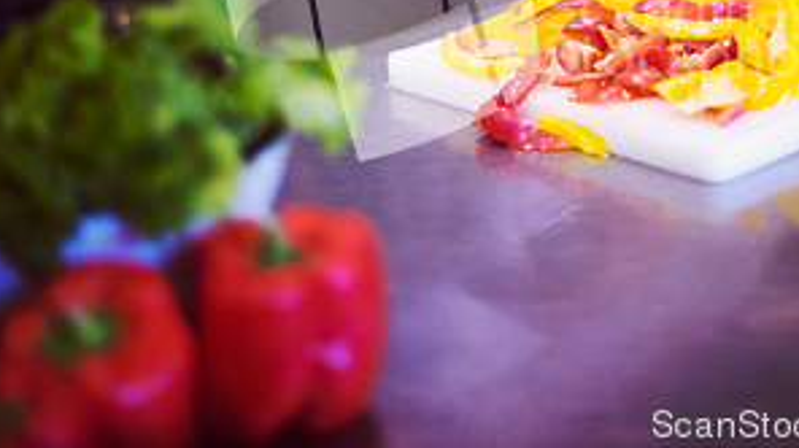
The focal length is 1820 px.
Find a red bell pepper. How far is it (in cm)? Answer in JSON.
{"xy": [290, 322], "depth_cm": 71.8}
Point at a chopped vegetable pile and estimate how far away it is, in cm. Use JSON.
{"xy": [686, 39], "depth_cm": 110.1}
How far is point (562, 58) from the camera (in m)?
1.103
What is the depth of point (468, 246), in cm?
92.9
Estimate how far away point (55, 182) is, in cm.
68.6
